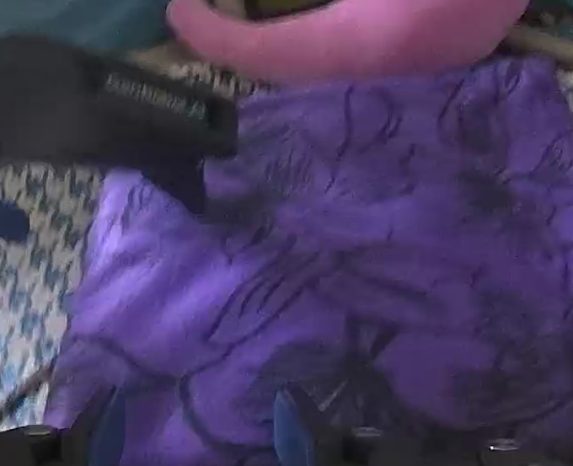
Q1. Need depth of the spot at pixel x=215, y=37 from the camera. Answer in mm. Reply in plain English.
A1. From where the picture was taken, the spot at pixel x=215, y=37 is about 485 mm away.

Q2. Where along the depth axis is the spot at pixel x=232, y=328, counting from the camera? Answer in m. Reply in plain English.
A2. The spot at pixel x=232, y=328 is at a depth of 0.202 m.

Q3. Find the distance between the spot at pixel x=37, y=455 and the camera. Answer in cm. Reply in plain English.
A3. Looking through the camera, the spot at pixel x=37, y=455 is about 8.4 cm away.

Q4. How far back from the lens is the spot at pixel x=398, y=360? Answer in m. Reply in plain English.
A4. The distance between the lens and the spot at pixel x=398, y=360 is 0.183 m.

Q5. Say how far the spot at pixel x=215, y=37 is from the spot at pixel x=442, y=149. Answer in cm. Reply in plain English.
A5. The vector from the spot at pixel x=215, y=37 to the spot at pixel x=442, y=149 has a length of 26.0 cm.

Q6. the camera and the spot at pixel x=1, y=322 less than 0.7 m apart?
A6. Yep.

